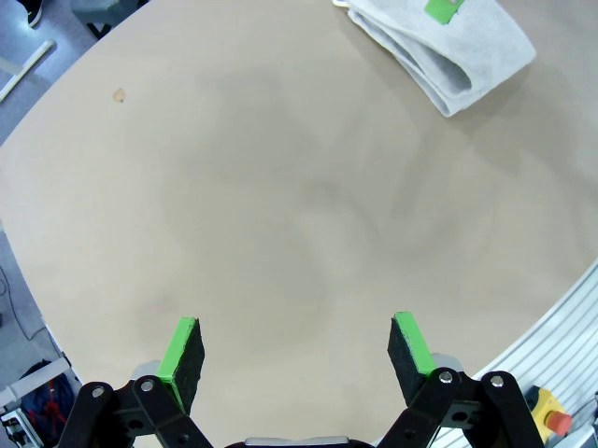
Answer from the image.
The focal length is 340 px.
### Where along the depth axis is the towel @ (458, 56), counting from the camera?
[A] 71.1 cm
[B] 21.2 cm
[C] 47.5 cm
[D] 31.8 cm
[D]

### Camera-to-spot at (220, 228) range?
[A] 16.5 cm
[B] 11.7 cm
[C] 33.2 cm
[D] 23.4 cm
[C]

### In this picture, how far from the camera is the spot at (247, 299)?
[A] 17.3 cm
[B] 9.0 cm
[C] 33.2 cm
[C]

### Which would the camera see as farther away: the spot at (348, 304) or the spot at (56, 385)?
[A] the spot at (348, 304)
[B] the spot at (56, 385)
[B]

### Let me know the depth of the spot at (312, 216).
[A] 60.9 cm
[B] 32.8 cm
[B]

